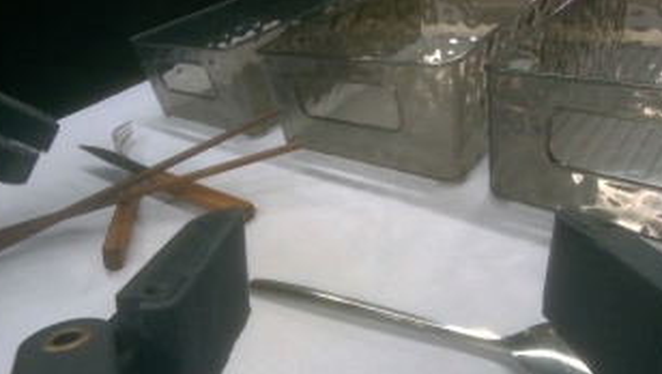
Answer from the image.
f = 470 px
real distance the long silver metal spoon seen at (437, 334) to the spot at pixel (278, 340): 7 cm
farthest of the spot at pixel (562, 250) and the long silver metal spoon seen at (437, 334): the long silver metal spoon seen at (437, 334)
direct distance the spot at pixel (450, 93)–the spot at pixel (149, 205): 22 cm
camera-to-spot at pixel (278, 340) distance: 21 cm
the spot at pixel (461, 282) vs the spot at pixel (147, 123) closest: the spot at pixel (461, 282)
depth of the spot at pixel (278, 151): 35 cm
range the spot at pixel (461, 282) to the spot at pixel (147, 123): 37 cm
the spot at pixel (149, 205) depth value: 34 cm
